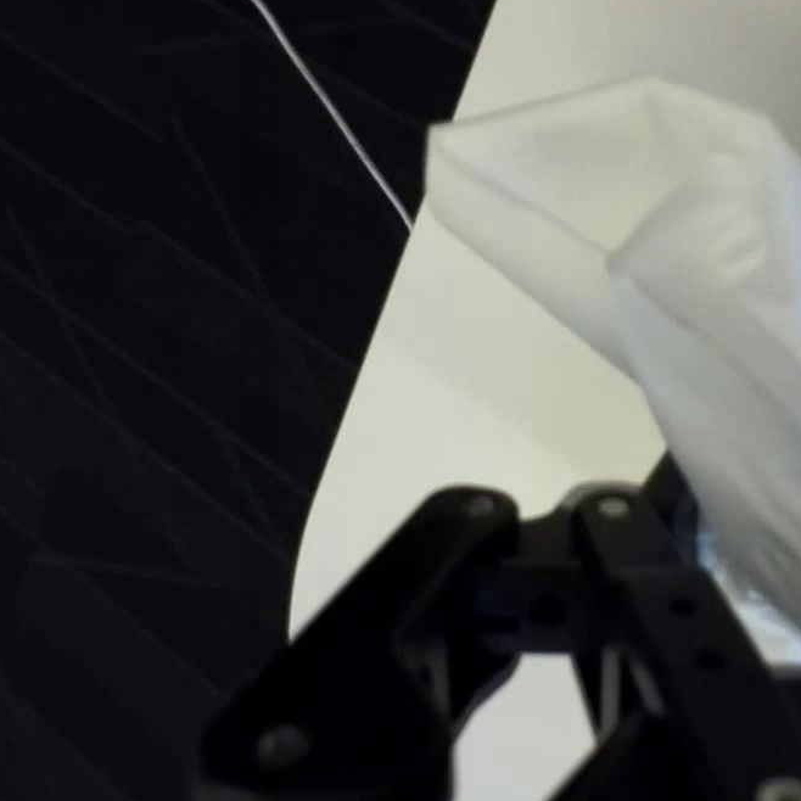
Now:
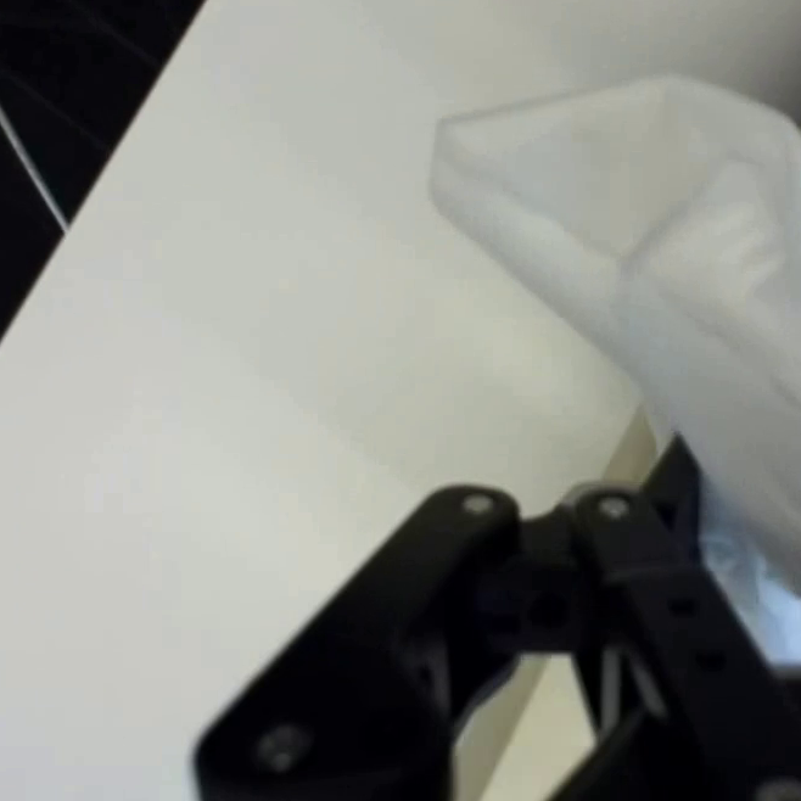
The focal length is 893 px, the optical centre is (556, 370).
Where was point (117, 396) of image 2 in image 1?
[512, 342]
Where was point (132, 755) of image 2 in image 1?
[571, 715]
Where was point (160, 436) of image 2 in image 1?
[560, 380]
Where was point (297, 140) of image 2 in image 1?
[673, 20]
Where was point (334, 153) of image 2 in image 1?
[717, 26]
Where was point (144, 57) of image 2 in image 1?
[448, 36]
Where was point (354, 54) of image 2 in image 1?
out of view
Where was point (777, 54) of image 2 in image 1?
out of view
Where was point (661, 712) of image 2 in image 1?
on the gripper
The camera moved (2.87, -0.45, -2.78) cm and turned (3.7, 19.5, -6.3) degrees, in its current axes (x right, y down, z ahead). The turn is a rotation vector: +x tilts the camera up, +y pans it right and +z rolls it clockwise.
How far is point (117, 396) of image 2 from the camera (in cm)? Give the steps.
Match in image 1: (512, 342)
Lens distortion: small
With the camera's turn undone = (512, 342) rotated by (-3.7, -19.5, 6.3) degrees = (190, 377)
Parallax in x = 190 - 117 = 73 px
Pixels from centre = 190 - 556 = -366 px
Depth = (focal length * move right - pixels from centre * move ahead) / parallax = (893 * 2.87 - (-366) * (-2.78)) / 73 = (2562.91 - 1017.48) / 73 = 1545.43 / 73 = 21.2 cm
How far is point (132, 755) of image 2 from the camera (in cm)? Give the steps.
Match in image 1: (571, 715)
Lens distortion: small
With the camera's turn undone = (571, 715) rotated by (-3.7, -19.5, 6.3) degrees = (206, 790)
Parallax in x = 206 - 132 = 74 px
Pixels from centre = 206 - 556 = -350 px
Depth = (focal length * move right - pixels from centre * move ahead) / parallax = (893 * 2.87 - (-350) * (-2.78)) / 74 = (2562.91 - 973) / 74 = 1589.91 / 74 = 21.5 cm
